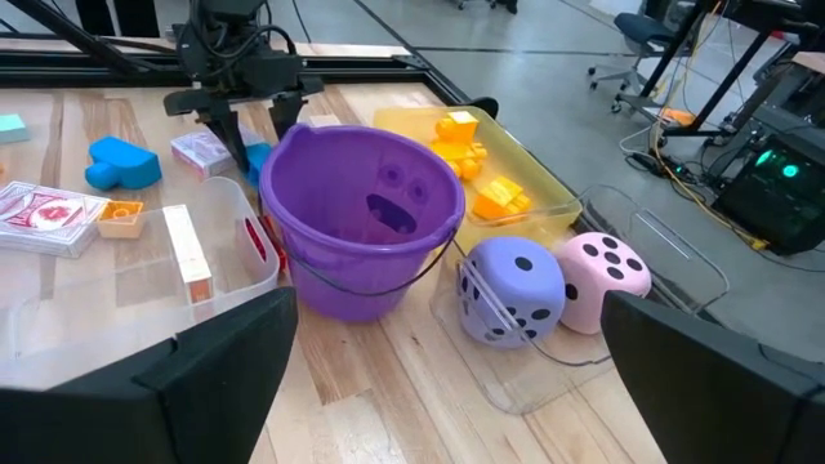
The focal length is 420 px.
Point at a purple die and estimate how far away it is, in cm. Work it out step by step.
Pixel: (513, 264)
Endpoints: (459, 292), (563, 292)
Size in the image = 563 - 459 = 104 px
Actual size ~ 9.3 cm
Depth = focal length * actual size / size in the image = 420 * 9.3 / 104 = 37.6 cm
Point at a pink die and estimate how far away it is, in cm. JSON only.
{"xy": [602, 266], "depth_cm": 41.2}
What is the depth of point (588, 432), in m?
0.372
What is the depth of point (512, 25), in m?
4.672
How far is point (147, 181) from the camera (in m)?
0.467
